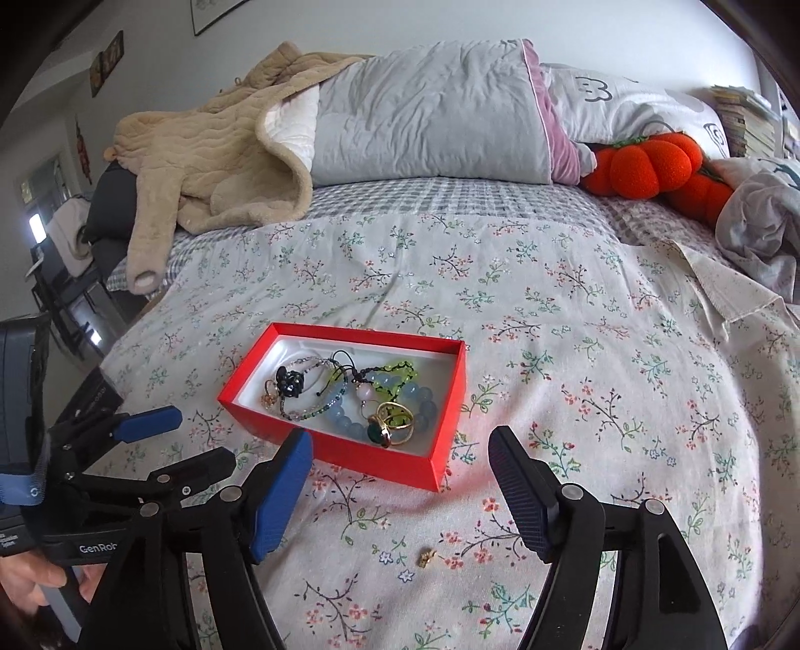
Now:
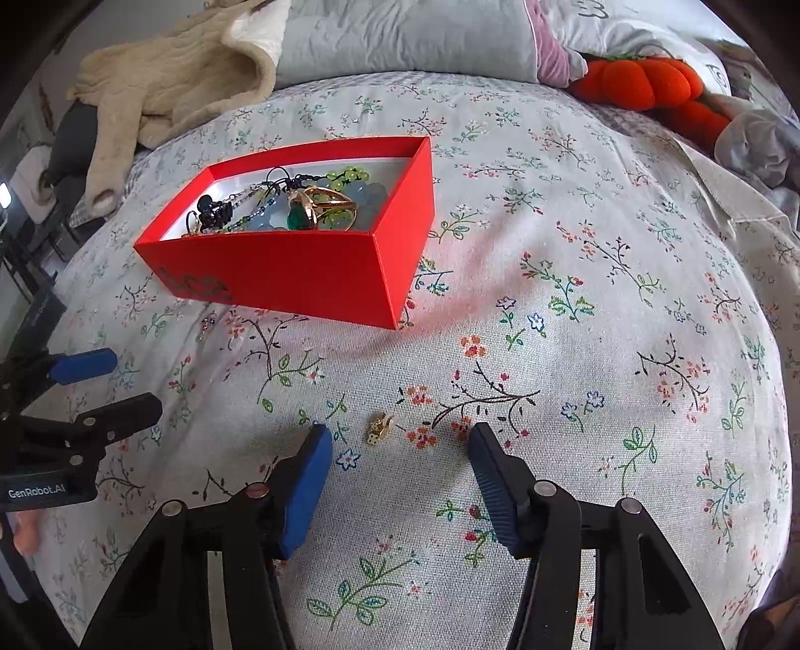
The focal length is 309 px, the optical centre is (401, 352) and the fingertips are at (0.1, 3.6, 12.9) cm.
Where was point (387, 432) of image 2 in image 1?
[432, 559]
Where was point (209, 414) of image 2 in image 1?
[304, 544]
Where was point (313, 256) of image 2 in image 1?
[387, 459]
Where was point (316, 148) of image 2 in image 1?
[372, 334]
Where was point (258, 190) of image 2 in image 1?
[325, 365]
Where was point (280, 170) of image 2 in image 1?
[344, 354]
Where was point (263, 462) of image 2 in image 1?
[347, 577]
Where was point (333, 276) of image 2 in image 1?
[399, 468]
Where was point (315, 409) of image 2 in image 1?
[384, 544]
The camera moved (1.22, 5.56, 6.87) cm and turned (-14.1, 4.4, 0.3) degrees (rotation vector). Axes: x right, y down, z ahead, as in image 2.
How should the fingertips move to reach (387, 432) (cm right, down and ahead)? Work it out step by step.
In image 1: (432, 559)
Lens distortion: too large to triangulate
Depth ≈ 12.0 cm
Right of the camera = (x - centre x) × depth / focal length = (387 - 401) × 12.0 / 309 = -0.5 cm
Down from the camera = (y - centre y) × depth / focal length = (432 - 352) × 12.0 / 309 = 3.1 cm
Offset = (right, down, depth) - fingertips = (-0.5, 3.1, 12.0) - (0.1, 3.6, 12.9) = (-0.6, -0.5, -0.9) cm
Between the fingers? yes
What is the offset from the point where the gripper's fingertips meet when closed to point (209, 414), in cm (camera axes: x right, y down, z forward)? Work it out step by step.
In image 1: (304, 544)
Lens distortion: too large to triangulate
Depth ≈ 12.5 cm
Right of the camera ≈ -9.2 cm
Down from the camera ≈ 3.0 cm
Offset = (right, down, depth) - fingertips = (-9.2, 3.0, 12.5) - (0.1, 3.6, 12.9) = (-9.3, -0.6, -0.4) cm
Between the fingers? no
